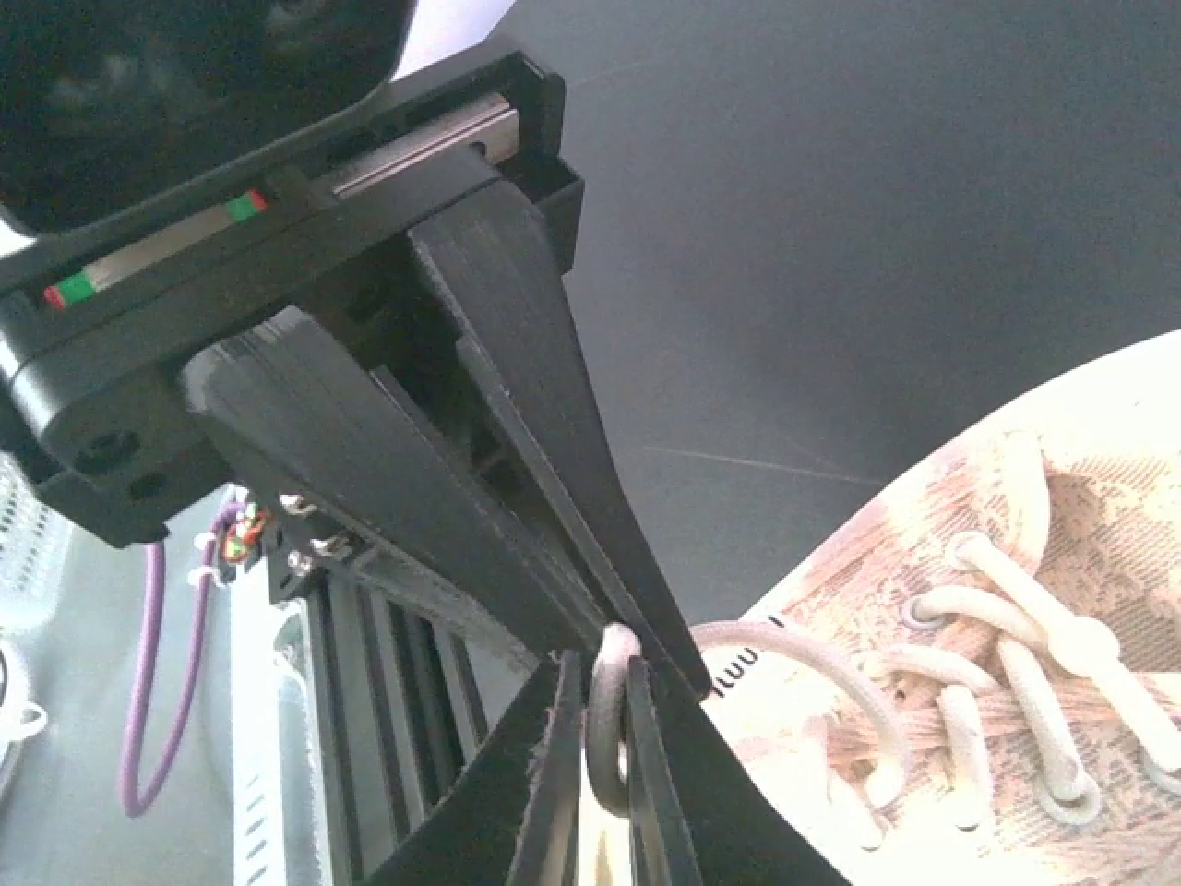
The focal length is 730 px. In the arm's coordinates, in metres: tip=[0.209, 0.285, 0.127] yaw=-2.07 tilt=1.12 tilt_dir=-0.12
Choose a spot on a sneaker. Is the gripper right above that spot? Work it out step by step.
Sneaker: pixel (990, 617)
Spot straight below the gripper: (603, 696)
Offset right in the picture ≈ 0.038 m
Offset up in the picture ≈ 0.020 m
Picture right, in the arm's axes = (cos(yaw), sin(yaw)) = (cos(-2.07), sin(-2.07)) = (-0.479, -0.878)
Picture up, in the arm's axes = (-sin(yaw), cos(yaw)) = (0.878, -0.479)
Move = offset right * picture right + offset up * picture up = 0.038 * (-0.479, -0.878) + 0.020 * (0.878, -0.479) = (-0.001, -0.043) m
New position = tip + move = (0.209, 0.285) + (-0.001, -0.043) = (0.208, 0.242) m
Distance to move = sqrt((-0.001)^2 + (-0.043)^2) = 0.043 m
Lined up (within 0.02 m)? 0.043 >= 0.02, so no
